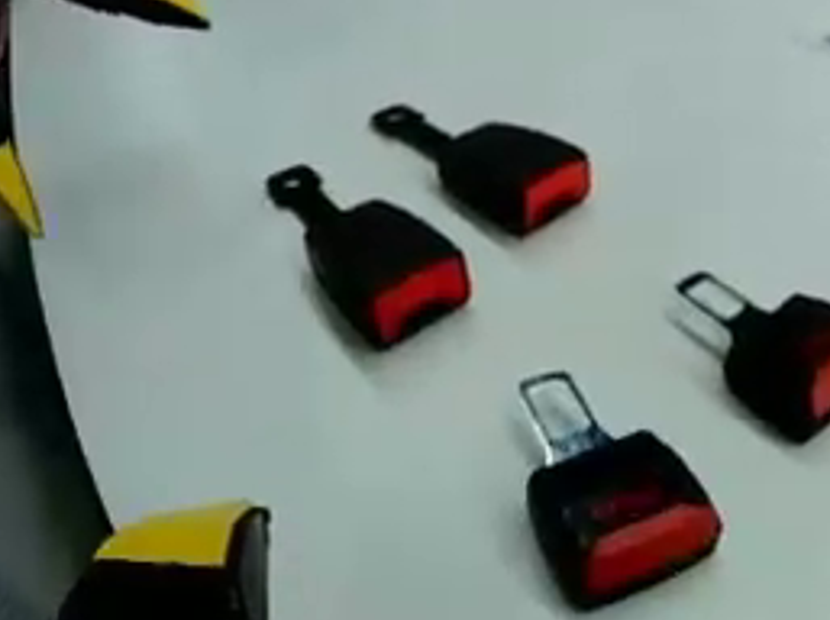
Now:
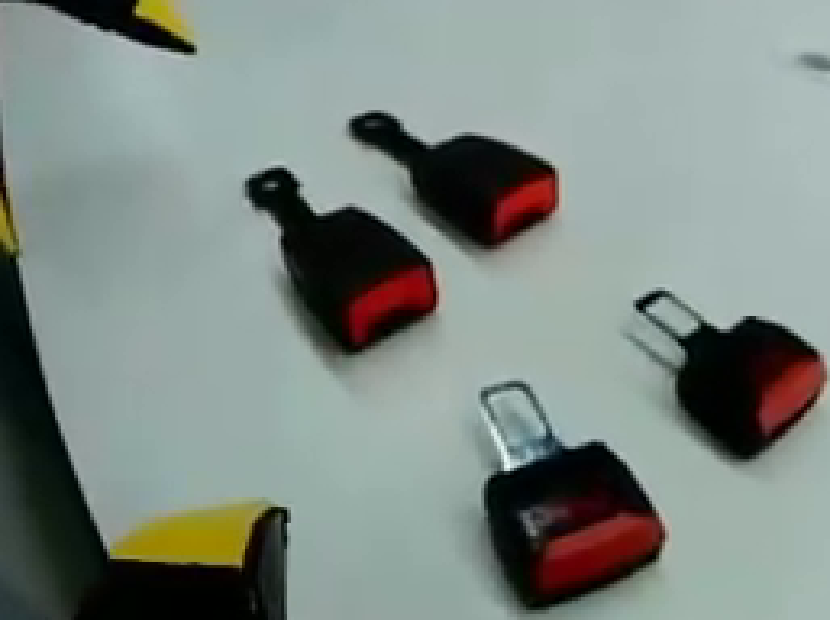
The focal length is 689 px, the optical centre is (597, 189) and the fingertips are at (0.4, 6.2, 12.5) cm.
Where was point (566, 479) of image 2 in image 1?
[614, 472]
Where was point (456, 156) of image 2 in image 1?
[482, 145]
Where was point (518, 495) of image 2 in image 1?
[562, 490]
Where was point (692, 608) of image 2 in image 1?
[747, 601]
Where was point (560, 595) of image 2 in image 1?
[611, 595]
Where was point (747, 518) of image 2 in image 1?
[802, 505]
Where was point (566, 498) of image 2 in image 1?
[615, 492]
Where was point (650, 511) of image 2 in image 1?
[705, 502]
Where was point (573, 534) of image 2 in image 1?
[623, 529]
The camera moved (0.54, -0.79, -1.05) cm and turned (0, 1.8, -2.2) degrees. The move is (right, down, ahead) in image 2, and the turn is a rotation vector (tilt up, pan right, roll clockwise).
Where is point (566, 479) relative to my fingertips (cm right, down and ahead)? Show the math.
In image 1: (614, 472)
Lens distortion: too large to triangulate
Estimated depth ~ 21.1 cm
Right of the camera ~ -1.0 cm
Down from the camera ~ 9.5 cm
From the fingertips = (right, down, depth) - fingertips = (-1.0, 9.5, 21.1) - (0.4, 6.2, 12.5) = (-1.4, 3.3, 8.6) cm
Would the fingertips close on that exact spot? no
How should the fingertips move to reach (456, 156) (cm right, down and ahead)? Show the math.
In image 1: (482, 145)
Lens distortion: small
Corrected for the turn = (482, 145) rotated by (0, -1.8, 2.2) degrees = (461, 140)
Parallax in y = 140 - 156 = -16 px
Pixels from centre = 140 - 189 = -49 px
Depth = (focal length * move down - pixels from centre * move ahead) / parallax = (689 * (-0.79) - (-49) * (-1.05)) / (-16) = (-544.31 - 51.45) / (-16) = -595.76 / (-16) = 37.2 cm
Right of the camera = (x - centre x) * depth / focal length = (456 - 597) * 37.2 / 689 = -7.6 cm
Down from the camera = (y - centre y) * depth / focal length = (156 - 189) * 37.2 / 689 = -1.8 cm
From the fingertips = (right, down, depth) - fingertips = (-7.6, -1.8, 37.2) - (0.4, 6.2, 12.5) = (-8.0, -8.0, 24.7) cm
Would the fingertips close on that exact spot? no
